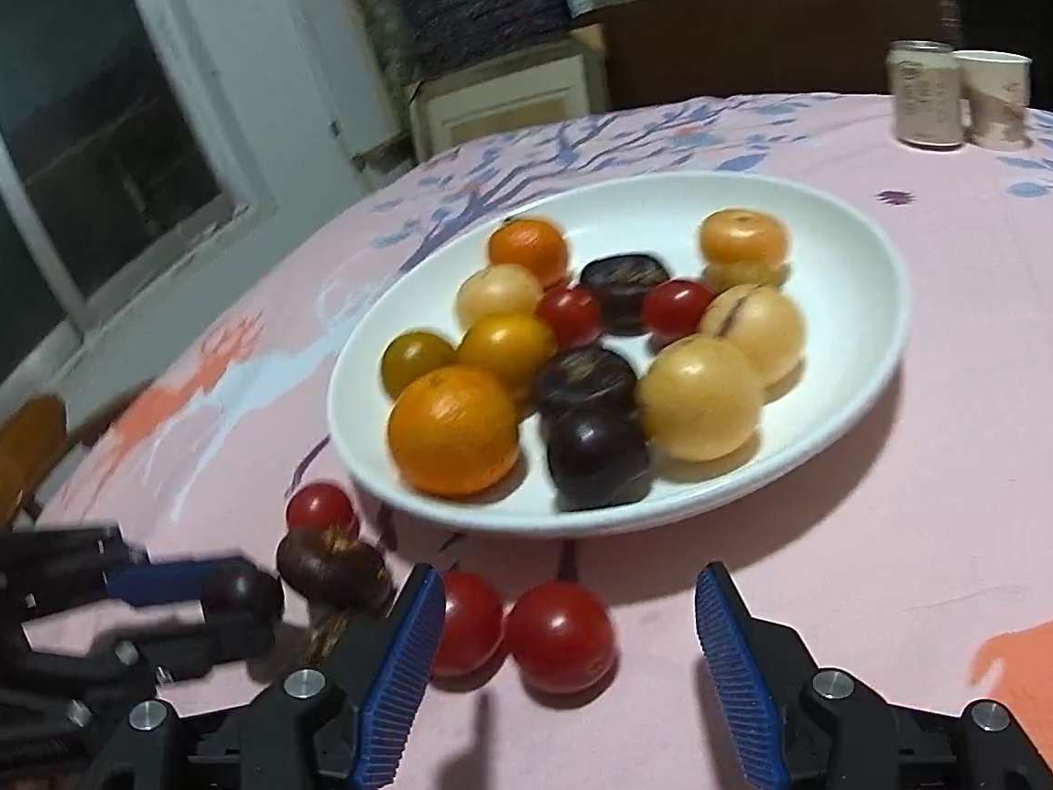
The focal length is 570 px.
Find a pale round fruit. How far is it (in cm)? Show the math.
Location: (698, 397)
Opposite edges: (640, 418), (756, 379)
Size in the image = sqrt((756 - 640)**2 + (418 - 379)**2) = 122 px
Actual size ~ 3.8 cm
Depth = focal length * actual size / size in the image = 570 * 3.8 / 122 = 17.8 cm
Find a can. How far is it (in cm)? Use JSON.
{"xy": [922, 67], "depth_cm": 31.4}
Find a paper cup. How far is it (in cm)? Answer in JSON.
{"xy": [993, 79], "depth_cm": 29.2}
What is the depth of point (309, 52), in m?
1.205
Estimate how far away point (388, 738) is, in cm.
7.4
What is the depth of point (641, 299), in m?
0.241
